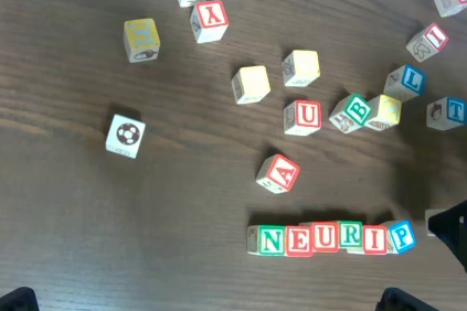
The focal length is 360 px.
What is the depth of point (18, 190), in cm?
33.3
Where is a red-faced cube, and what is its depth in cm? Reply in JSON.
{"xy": [304, 110], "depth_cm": 38.7}
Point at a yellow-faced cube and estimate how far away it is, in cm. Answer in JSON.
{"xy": [141, 39], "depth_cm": 35.4}
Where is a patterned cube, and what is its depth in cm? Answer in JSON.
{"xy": [279, 171], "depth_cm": 36.9}
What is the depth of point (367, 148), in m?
0.436
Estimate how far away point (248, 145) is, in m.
0.398
